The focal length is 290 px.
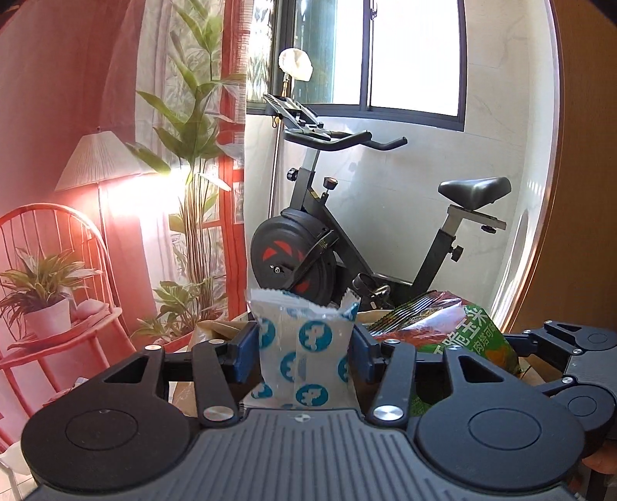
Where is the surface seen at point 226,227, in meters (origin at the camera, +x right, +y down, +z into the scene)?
(-0.258, -0.112, 0.945)

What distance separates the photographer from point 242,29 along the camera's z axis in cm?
69.1

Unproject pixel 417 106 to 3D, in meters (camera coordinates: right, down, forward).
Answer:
(0.528, -0.717, 1.129)

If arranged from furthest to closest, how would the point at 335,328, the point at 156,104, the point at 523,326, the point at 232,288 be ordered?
1. the point at 232,288
2. the point at 156,104
3. the point at 523,326
4. the point at 335,328

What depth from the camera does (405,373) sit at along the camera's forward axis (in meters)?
0.08

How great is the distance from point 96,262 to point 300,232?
0.79m

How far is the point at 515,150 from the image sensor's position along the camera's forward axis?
31.63 inches

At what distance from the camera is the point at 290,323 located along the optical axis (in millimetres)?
126

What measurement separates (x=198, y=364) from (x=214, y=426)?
0.03m

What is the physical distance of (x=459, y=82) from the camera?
3.044 ft

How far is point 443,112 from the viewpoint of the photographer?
1.06 m

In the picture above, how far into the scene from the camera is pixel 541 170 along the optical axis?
495 mm

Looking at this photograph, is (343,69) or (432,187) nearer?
(432,187)

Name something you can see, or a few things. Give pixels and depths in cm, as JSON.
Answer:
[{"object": "white-and-blue packet", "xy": [304, 359], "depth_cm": 12.1}, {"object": "cardboard box", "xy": [216, 329], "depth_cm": 27.2}]

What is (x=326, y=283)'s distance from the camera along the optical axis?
1200 millimetres

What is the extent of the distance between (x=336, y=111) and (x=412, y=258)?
81.6 centimetres

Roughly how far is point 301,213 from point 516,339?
3.427 ft

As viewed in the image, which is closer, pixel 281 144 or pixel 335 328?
pixel 335 328
